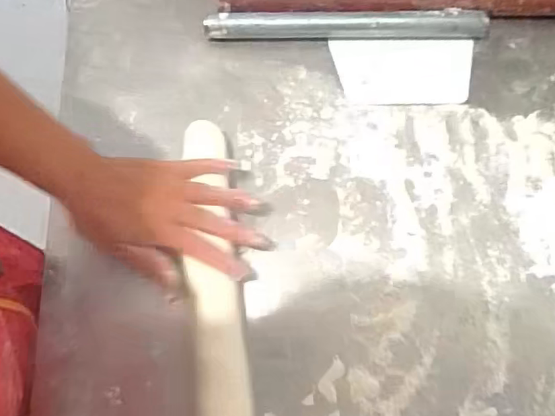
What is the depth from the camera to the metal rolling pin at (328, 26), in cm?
55.0
